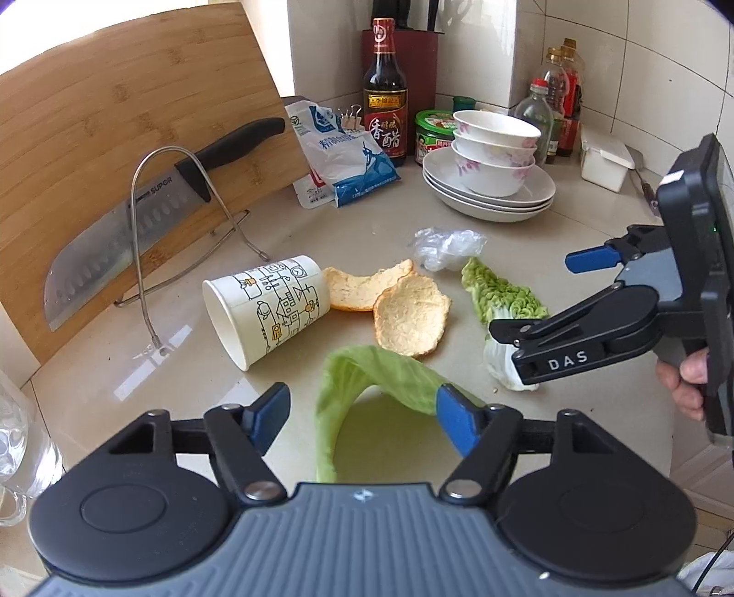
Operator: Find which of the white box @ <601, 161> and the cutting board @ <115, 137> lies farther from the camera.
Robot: the white box
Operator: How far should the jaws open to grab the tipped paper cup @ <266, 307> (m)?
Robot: approx. 0.06 meters
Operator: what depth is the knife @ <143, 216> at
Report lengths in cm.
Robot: approx. 24 centimeters
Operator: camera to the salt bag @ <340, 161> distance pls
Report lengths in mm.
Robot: approx. 413 millimeters
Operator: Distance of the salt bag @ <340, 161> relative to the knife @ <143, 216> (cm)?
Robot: approx. 26 centimeters
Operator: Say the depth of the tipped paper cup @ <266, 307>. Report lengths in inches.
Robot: approx. 9 inches
